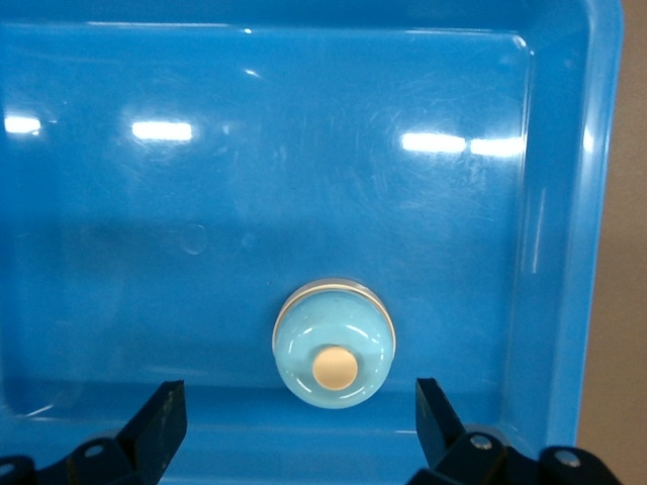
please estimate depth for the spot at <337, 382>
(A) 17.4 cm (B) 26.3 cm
A
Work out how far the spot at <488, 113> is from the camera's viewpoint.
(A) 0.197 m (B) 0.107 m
A
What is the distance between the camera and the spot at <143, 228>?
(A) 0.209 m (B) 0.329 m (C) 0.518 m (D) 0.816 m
A
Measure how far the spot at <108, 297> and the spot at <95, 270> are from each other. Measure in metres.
0.017 m
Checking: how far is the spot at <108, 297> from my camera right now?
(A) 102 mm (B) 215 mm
B
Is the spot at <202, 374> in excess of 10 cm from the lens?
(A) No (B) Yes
B
